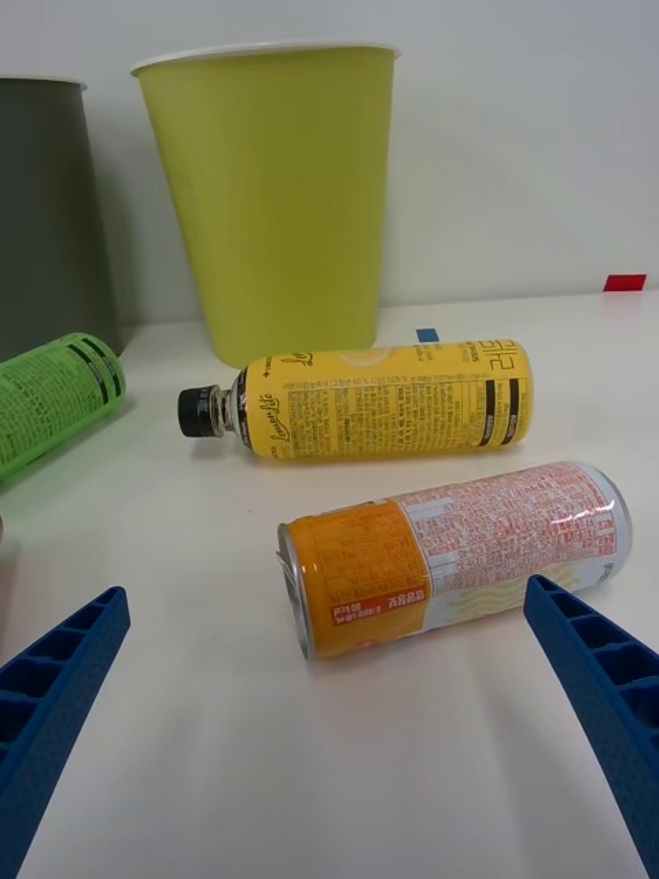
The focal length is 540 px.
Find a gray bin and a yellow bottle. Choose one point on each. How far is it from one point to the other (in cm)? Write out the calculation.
Gray bin: at (47, 208), depth ≈ 42.5 cm
Yellow bottle: at (370, 401), depth ≈ 30.1 cm
Offset across the image ≈ 29.6 cm
Depth offset = 42.5 − 30.1 = 12.4 cm
Total distance = √(offset across the image² + depth offset²) = √(29.6² + 12.4²) = 32.1 cm
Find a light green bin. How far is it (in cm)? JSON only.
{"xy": [283, 208], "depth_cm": 39.3}
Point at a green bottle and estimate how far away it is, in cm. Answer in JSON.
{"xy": [56, 398], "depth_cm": 34.9}
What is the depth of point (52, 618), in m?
0.239
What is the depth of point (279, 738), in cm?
18.6
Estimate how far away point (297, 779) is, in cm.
17.3
